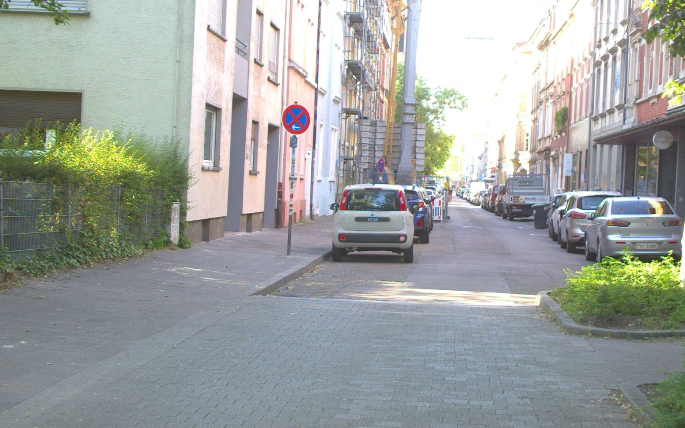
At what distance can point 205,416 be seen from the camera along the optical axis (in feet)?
24.5

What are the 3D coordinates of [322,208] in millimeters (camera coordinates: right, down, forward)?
(-726, -208, 45513)

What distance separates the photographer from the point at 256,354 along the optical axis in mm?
9879

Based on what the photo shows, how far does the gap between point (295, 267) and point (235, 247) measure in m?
3.84

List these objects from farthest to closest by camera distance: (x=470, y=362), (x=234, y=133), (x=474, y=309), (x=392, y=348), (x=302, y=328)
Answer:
(x=234, y=133)
(x=474, y=309)
(x=302, y=328)
(x=392, y=348)
(x=470, y=362)

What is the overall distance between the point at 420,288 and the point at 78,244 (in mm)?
5013

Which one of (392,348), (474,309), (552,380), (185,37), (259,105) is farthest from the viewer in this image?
(259,105)

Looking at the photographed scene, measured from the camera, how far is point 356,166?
204 ft

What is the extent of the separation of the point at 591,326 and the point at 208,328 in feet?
12.5

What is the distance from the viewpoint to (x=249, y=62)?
2873 cm

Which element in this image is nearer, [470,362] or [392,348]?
[470,362]

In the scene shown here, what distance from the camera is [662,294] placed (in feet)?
46.8

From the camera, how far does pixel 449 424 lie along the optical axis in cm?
735

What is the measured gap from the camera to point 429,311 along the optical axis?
1402cm

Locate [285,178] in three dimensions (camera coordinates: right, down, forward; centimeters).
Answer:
(-166, -102, 3652)

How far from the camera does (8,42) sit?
23.8 metres

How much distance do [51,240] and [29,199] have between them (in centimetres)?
75

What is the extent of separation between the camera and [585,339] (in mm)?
11714

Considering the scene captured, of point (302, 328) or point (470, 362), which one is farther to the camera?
point (302, 328)

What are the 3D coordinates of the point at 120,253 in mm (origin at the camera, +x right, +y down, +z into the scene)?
(-3254, 571, 18371)

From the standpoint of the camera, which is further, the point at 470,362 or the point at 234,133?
the point at 234,133

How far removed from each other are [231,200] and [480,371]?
59.2 ft

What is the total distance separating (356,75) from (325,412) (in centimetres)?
4799
